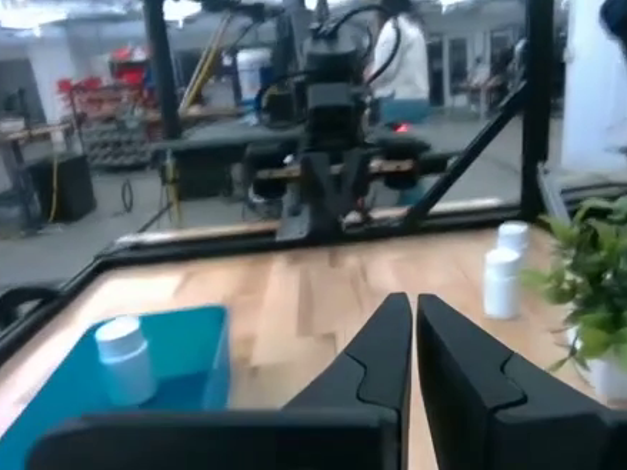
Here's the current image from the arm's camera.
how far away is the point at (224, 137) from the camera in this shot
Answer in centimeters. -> Roughly 113.6 centimeters
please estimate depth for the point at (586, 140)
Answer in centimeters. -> Roughly 322.4 centimeters
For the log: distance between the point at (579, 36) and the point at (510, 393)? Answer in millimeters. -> Roughly 3812 millimeters
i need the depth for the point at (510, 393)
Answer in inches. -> Roughly 2.3 inches
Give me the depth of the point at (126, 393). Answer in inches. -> Roughly 17.0 inches
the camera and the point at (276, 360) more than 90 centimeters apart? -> No
